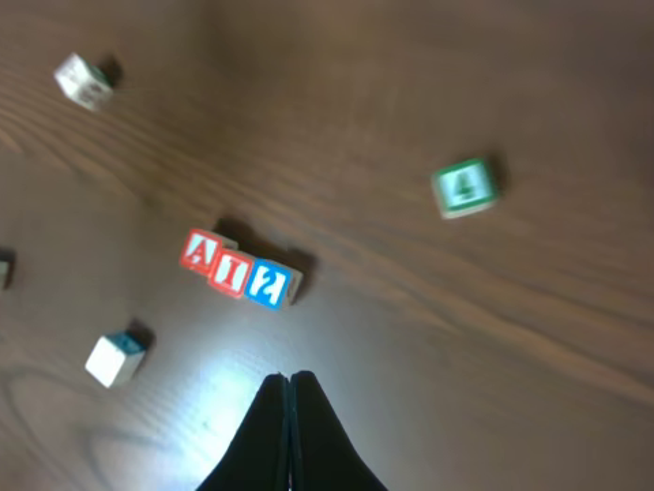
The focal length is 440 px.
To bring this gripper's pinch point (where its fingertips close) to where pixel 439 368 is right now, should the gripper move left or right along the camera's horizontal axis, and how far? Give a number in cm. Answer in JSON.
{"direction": "right", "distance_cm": 8.8}

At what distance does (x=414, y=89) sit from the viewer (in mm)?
338

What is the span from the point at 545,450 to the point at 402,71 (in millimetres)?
281

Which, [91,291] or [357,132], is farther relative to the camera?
[91,291]

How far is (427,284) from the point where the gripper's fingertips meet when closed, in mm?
245

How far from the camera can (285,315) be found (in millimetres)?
348

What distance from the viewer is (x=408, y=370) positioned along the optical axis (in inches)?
12.78

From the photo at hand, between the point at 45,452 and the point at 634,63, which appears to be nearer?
the point at 634,63

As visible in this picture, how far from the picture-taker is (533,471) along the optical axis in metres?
0.302

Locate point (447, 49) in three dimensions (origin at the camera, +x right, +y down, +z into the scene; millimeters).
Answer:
(88, -145, 335)

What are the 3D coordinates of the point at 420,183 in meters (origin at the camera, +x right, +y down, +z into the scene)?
(0.067, -0.046, 0.332)

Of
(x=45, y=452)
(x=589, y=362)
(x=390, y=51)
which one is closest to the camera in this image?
(x=589, y=362)

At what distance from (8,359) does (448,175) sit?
0.443 m

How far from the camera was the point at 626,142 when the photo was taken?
12.01 inches

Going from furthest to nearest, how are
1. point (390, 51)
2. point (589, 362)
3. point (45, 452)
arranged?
1. point (45, 452)
2. point (390, 51)
3. point (589, 362)

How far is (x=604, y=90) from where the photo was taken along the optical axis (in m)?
0.310

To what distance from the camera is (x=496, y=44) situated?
32.8 centimetres

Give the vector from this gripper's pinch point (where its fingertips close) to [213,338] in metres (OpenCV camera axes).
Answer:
(-0.085, 0.043, 0.267)

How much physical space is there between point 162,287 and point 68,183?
0.490 ft

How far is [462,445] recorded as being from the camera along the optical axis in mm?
313

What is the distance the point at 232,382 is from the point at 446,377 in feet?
0.541

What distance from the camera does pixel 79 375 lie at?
39.0cm

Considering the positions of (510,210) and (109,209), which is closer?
(510,210)

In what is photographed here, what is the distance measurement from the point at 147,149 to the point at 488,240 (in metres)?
0.296

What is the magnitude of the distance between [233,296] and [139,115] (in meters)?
0.201

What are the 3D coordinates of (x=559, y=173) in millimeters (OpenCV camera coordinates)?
(155, -48, 312)

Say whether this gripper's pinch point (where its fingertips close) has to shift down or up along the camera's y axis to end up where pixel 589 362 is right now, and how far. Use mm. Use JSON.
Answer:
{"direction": "down", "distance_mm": 40}
